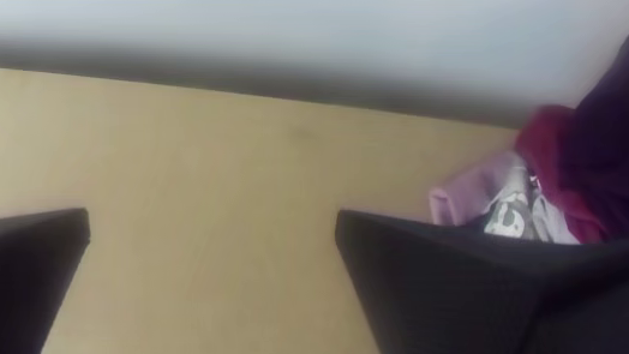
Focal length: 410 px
How far from the camera would you say the spot at (222,57) is? Answer: 48.8 centimetres.
For this image, determine the depth of the spot at (453,249). Answer: 7.1 centimetres.
Guess how far the spot at (40,24) is from the lens. Answer: 41.4 centimetres.
distance from camera to the spot at (179,261)? Answer: 30.6 centimetres.
